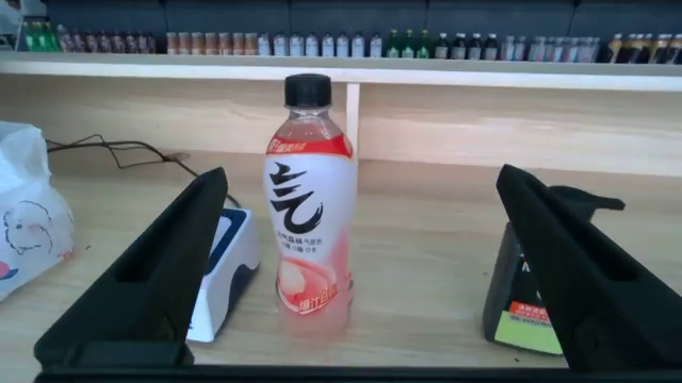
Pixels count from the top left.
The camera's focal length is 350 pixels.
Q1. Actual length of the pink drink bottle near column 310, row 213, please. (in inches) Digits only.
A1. 7.2

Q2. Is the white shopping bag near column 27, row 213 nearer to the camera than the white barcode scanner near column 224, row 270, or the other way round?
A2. white barcode scanner

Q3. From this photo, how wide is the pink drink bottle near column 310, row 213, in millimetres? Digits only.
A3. 60

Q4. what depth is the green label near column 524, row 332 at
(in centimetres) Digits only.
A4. 27.3

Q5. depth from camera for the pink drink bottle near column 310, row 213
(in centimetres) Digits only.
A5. 23.0

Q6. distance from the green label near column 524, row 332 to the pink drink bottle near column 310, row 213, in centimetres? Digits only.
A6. 19.7

